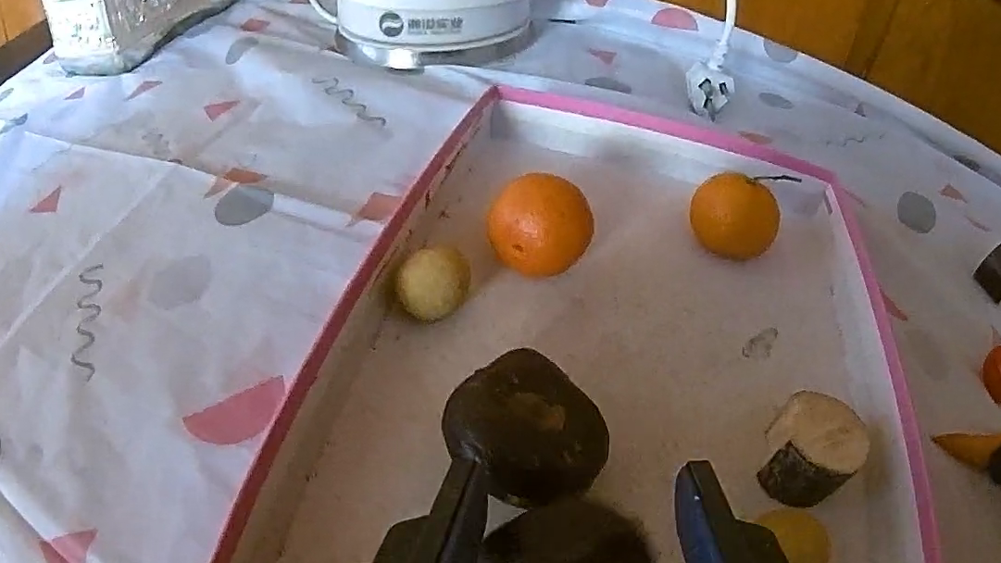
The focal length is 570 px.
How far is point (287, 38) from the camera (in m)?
0.353
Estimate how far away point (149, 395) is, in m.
0.157
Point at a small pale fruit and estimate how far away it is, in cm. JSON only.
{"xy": [431, 285], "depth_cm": 18.4}
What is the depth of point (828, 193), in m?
0.268
